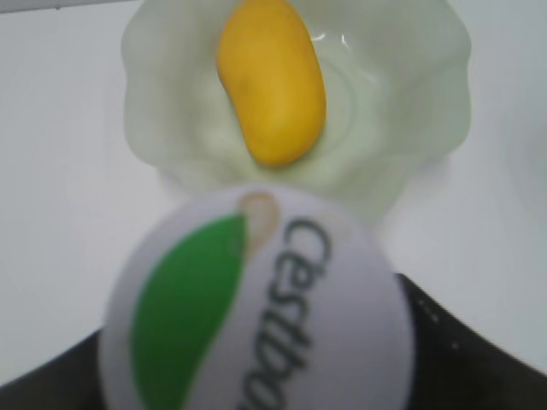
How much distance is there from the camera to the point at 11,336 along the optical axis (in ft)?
0.786

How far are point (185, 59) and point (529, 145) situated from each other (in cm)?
23.3

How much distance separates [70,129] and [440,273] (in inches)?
10.03

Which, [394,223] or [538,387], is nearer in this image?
[538,387]

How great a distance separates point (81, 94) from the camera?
29.4cm

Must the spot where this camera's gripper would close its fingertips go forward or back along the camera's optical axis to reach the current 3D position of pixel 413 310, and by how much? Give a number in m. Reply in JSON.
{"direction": "back", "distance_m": 0.025}

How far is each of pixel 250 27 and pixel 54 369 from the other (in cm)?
21.6

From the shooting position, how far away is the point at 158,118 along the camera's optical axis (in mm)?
251

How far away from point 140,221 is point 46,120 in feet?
0.329

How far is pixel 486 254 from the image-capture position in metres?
0.255

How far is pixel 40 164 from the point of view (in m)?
0.276

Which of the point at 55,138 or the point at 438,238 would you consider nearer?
the point at 438,238

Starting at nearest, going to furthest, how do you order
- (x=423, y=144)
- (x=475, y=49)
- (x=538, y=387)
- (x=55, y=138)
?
1. (x=538, y=387)
2. (x=423, y=144)
3. (x=55, y=138)
4. (x=475, y=49)

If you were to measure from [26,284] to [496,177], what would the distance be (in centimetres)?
29.6

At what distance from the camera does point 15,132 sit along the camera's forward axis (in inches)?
11.19

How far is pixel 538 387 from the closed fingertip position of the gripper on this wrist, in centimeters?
6.7

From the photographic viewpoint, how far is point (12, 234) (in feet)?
0.854

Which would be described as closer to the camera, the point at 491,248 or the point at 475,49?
the point at 491,248

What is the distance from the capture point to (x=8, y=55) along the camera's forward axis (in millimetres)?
305

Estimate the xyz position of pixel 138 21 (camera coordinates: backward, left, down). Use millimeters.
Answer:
(-250, 80, -99)

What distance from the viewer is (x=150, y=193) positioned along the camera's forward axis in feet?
0.882

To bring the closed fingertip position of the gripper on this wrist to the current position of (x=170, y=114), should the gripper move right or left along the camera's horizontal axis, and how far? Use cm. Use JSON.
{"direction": "left", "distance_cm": 6.6}

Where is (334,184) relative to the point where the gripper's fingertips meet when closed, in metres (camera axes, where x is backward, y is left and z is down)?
(-0.146, -0.037, -0.035)

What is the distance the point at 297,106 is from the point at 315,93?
0.052 ft

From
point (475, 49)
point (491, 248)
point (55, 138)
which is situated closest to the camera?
point (491, 248)

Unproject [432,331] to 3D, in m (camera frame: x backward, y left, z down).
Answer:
(-0.086, -0.032, 0.029)

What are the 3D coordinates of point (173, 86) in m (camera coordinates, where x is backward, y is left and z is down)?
(-0.268, 0.064, -0.066)
